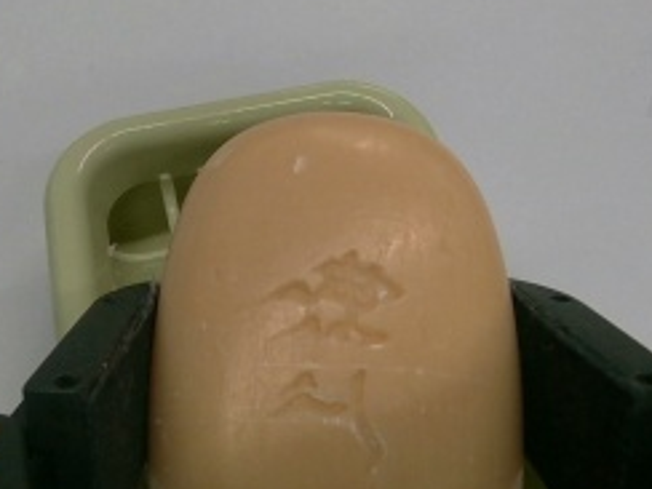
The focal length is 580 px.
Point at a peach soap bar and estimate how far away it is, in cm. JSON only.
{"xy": [335, 431], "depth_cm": 6.8}
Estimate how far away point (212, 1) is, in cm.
18.6
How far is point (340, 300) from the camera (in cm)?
7.3
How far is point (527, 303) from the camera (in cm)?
8.5
